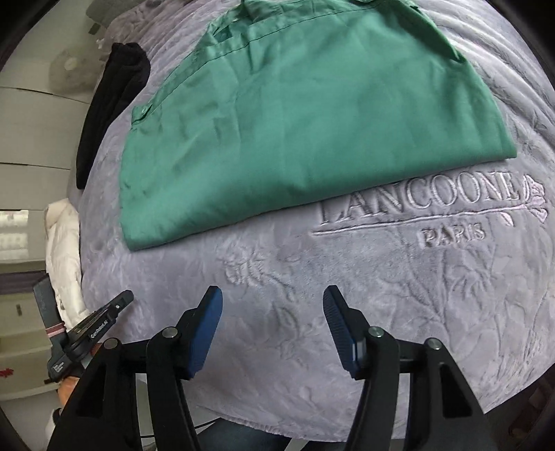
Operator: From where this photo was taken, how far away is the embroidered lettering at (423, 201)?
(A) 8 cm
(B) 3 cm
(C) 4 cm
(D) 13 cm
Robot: (D)
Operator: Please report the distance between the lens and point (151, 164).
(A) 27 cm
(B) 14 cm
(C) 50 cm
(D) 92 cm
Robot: (A)
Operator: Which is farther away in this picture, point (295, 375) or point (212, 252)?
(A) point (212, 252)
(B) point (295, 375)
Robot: (A)
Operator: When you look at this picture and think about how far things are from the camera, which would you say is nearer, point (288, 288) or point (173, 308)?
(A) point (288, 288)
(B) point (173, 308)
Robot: (A)
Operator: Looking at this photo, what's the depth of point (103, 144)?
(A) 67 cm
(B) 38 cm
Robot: (B)
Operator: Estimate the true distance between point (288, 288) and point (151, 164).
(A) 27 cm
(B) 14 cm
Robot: (A)
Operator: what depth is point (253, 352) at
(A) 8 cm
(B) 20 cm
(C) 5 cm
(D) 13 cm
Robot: (B)
